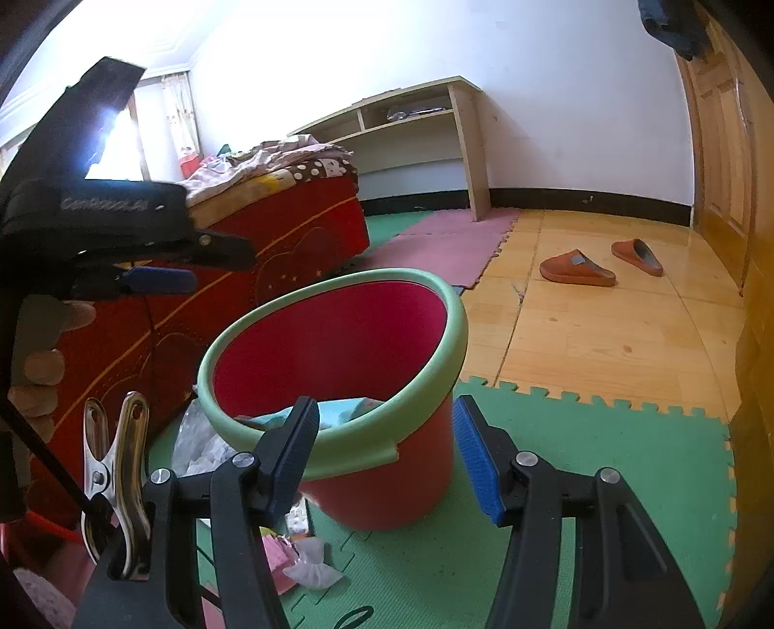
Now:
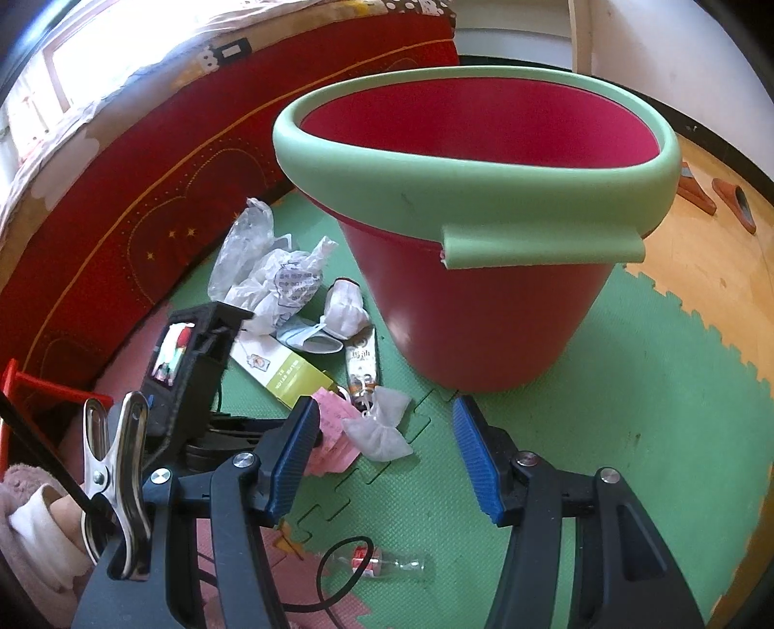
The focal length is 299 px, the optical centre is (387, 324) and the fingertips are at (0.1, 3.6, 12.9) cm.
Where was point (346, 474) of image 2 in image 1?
[296, 598]
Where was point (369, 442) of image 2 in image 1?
[308, 579]
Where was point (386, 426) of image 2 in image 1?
[316, 564]
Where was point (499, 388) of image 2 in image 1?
[406, 521]
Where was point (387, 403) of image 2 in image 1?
[311, 548]
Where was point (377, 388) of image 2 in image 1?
[307, 539]
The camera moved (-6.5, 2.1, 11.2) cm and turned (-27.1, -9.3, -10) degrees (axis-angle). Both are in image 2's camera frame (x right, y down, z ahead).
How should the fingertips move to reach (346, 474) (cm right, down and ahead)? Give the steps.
Match in image 1: (296, 598)
Lens distortion: too large to triangulate
Estimated depth ~ 28.0 cm
Right of the camera ~ -4.3 cm
Down from the camera ~ 15.5 cm
From the fingertips = (right, down, depth) - fingertips = (-4.3, 15.5, 28.0) - (0.1, 3.6, 12.9) = (-4.4, 11.9, 15.1) cm
Is that point where the fingertips would close? no
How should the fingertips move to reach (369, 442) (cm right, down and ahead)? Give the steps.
Match in image 1: (308, 579)
Lens distortion: too large to triangulate
Estimated depth ~ 25.4 cm
Right of the camera ~ -1.6 cm
Down from the camera ~ 10.7 cm
From the fingertips = (right, down, depth) - fingertips = (-1.6, 10.7, 25.4) - (0.1, 3.6, 12.9) = (-1.7, 7.1, 12.5) cm
Is that point where the fingertips would close? no
